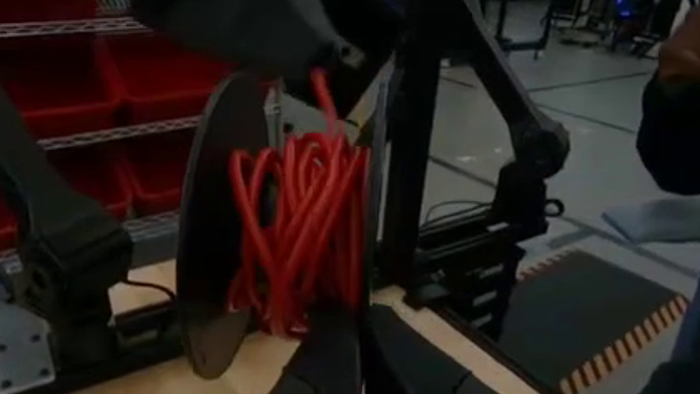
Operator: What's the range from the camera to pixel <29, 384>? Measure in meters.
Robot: Estimated at 0.432 meters.
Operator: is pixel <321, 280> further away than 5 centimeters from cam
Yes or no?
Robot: Yes
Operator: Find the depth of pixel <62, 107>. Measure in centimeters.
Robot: Approximately 157.8 centimeters.
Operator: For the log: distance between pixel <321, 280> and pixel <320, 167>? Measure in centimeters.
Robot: roughly 2.4 centimeters
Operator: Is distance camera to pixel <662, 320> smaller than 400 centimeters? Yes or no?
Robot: Yes
